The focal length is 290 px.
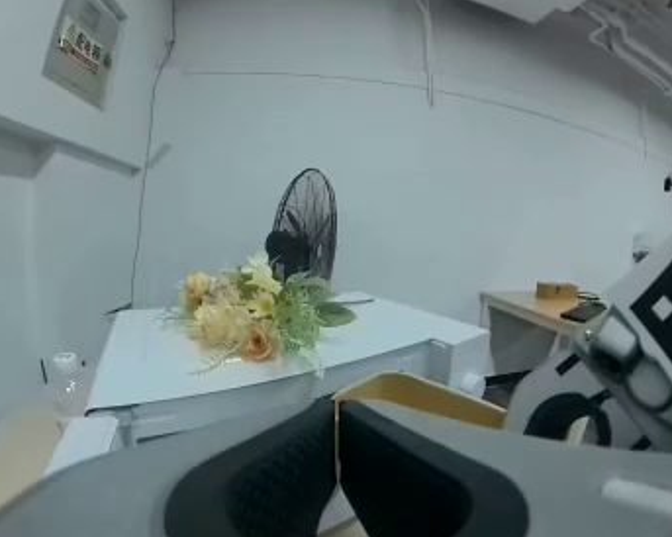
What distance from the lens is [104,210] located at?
4.131 feet

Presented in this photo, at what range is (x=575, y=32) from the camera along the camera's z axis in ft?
6.110

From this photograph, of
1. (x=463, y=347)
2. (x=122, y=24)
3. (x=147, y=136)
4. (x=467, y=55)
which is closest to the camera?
(x=463, y=347)

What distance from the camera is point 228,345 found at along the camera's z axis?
0.904ft

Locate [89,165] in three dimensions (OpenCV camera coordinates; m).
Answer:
(-1.152, -0.467, 1.097)

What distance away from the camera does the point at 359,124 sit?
68.88 inches

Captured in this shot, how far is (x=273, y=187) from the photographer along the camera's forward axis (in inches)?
67.75

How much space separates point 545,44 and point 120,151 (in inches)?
129.59

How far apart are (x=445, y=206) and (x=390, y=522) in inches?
79.08

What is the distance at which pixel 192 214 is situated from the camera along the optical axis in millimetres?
1667

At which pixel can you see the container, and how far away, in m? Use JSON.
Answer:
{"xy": [424, 394], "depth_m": 0.286}

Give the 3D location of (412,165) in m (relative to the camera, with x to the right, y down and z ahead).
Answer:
(0.497, -0.667, 1.823)

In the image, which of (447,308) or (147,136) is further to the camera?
(447,308)

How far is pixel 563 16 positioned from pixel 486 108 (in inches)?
62.26

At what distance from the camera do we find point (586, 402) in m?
0.137

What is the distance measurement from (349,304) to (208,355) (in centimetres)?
27.4

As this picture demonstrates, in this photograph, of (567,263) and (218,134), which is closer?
(218,134)

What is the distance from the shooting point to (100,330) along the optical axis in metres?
1.249
